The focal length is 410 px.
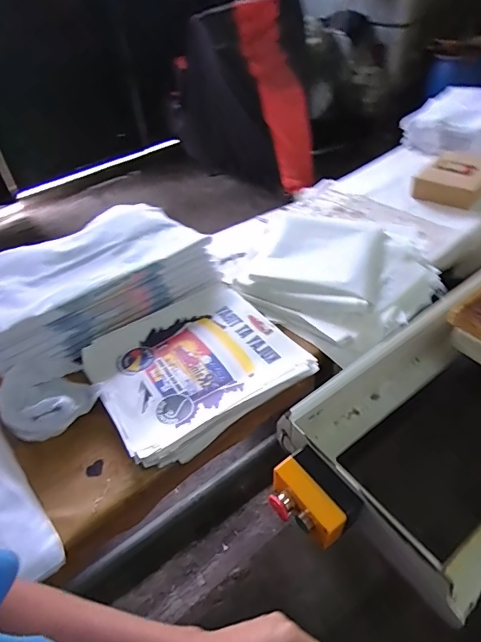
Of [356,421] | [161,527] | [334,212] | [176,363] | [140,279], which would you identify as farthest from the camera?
[334,212]

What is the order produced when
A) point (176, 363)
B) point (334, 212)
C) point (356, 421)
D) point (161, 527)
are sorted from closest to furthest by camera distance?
1. point (356, 421)
2. point (176, 363)
3. point (161, 527)
4. point (334, 212)

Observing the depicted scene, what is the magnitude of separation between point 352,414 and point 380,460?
848 millimetres

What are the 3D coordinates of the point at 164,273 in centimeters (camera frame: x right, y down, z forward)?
(-18.9, -12.0, 104.0)

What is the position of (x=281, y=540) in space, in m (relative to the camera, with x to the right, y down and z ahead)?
(0.125, 0.671, 1.268)

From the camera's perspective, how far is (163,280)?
3.420ft

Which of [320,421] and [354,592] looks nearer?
[320,421]

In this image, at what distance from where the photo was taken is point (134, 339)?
0.955 meters

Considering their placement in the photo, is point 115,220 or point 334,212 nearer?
point 115,220

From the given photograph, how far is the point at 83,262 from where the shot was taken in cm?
104.9

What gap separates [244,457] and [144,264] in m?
0.870

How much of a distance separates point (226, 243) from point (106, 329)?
52.6 centimetres

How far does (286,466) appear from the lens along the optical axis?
0.591 metres

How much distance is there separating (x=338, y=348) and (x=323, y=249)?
0.313 m

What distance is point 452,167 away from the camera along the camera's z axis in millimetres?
1477

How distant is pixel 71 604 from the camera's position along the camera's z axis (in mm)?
364

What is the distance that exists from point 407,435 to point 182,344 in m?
0.960

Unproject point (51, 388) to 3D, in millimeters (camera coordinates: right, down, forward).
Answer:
(-421, 150, 923)

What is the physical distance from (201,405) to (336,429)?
0.257 meters

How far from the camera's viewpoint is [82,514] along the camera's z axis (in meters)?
0.706

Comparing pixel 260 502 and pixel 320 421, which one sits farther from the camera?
pixel 260 502

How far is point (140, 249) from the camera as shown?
1.060 m

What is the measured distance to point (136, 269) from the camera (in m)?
1.005
